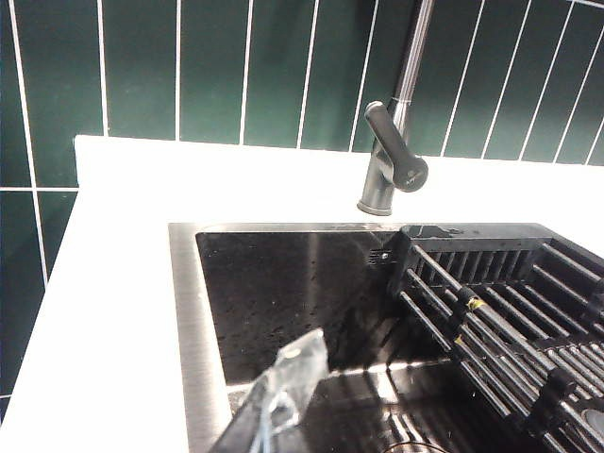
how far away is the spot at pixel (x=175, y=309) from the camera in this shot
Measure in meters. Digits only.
0.311
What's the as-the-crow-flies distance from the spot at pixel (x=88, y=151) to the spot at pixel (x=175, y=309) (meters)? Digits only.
0.269
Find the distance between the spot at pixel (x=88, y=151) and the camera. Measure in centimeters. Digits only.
48.1
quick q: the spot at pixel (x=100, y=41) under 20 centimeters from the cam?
no
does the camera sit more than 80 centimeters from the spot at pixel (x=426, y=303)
no
